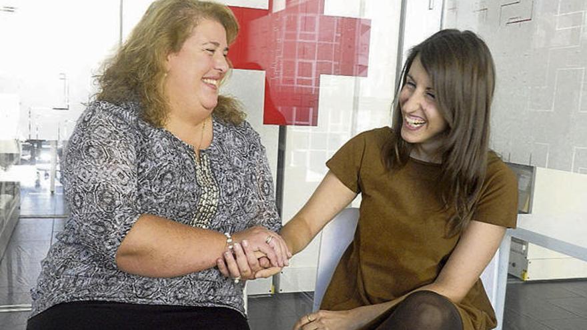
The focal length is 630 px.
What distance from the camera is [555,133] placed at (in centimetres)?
234

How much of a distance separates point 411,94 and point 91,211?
818 millimetres

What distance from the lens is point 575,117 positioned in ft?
7.34

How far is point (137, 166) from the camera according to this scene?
1.51m

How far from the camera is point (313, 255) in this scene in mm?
3104

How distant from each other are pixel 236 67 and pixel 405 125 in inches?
52.8

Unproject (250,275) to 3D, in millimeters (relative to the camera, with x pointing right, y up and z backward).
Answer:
(-106, -274, -1562)

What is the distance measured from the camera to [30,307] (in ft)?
9.02

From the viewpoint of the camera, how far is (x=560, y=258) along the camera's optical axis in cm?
239

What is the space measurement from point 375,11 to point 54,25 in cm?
147

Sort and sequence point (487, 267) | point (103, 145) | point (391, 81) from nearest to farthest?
point (103, 145), point (487, 267), point (391, 81)

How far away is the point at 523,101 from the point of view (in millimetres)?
2518

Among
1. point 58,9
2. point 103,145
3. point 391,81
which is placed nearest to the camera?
point 103,145

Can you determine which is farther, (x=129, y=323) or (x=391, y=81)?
(x=391, y=81)

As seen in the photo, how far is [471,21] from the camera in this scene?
2.92 meters

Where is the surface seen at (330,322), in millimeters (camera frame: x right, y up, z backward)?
(92, -393, -1577)

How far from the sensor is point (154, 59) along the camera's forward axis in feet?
5.22

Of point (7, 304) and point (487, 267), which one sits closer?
point (487, 267)

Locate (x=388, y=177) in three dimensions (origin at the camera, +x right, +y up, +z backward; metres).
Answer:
(0.25, -0.03, -1.66)

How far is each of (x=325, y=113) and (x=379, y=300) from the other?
60.4 inches

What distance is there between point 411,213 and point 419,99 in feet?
0.95

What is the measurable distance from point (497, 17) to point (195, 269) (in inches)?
74.3
